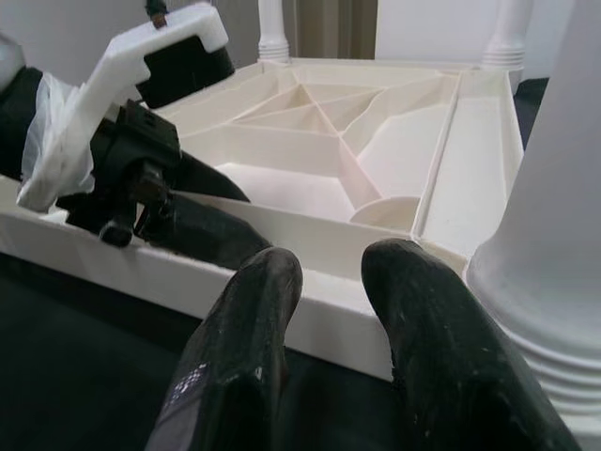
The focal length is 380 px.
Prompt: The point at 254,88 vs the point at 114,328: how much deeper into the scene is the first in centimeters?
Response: 25.7 centimeters

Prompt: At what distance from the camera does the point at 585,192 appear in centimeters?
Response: 7.8 centimeters

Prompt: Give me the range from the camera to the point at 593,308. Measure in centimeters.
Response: 8.7 centimeters

